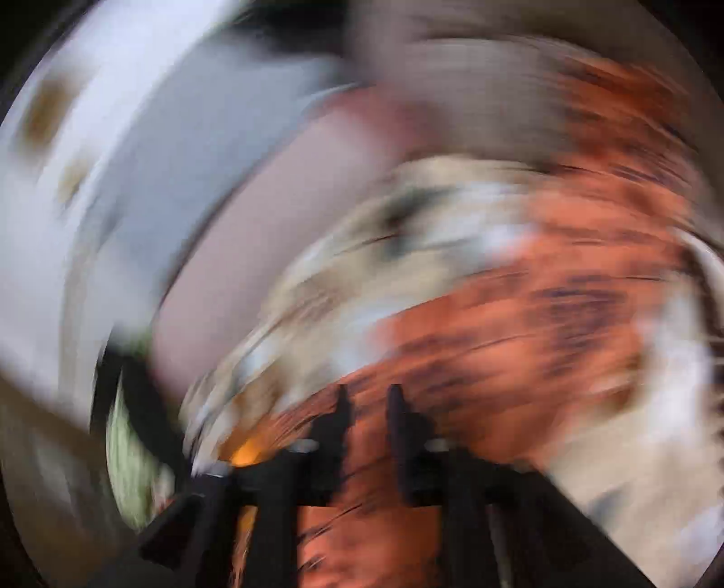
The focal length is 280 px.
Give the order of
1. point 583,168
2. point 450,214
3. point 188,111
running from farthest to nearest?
point 188,111 > point 450,214 > point 583,168

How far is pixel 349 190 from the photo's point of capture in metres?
0.377

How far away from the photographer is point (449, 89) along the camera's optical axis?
0.261 metres

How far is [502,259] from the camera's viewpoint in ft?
0.730

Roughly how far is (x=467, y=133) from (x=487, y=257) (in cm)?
19.6

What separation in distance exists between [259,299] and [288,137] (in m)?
0.291

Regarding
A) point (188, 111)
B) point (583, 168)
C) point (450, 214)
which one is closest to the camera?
point (583, 168)

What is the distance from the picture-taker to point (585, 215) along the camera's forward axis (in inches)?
6.42

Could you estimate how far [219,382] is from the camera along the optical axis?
45.9 centimetres

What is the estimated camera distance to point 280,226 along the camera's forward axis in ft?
1.311

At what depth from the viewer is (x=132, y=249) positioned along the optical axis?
17.58 inches

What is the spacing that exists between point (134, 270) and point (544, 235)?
74.4 centimetres

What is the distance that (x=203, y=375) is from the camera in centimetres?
49.2

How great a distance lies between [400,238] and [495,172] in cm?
14.8

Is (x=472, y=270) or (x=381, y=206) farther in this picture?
(x=381, y=206)

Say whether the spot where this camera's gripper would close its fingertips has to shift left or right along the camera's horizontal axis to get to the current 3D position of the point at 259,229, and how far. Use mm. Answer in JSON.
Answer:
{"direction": "left", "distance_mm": 174}

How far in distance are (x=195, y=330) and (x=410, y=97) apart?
56.3cm

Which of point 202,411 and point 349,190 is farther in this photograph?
point 202,411

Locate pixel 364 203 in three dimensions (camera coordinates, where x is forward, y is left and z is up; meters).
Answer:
(0.383, 0.004, 0.168)

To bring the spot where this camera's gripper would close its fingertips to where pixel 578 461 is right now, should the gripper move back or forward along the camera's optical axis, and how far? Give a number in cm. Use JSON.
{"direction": "back", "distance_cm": 1.9}

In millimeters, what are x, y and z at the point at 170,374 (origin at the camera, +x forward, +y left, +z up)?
(497, 438, -124)

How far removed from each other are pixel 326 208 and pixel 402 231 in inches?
5.04

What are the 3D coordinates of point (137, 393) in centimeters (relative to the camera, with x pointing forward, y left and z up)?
(48.6, 55.8, -18.2)

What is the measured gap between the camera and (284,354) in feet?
1.223

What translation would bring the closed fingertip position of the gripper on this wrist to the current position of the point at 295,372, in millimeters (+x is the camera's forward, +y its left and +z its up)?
(213, 93, -33)

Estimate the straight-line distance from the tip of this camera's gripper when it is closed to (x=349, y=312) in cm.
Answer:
20.9

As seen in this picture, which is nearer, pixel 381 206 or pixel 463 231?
pixel 463 231
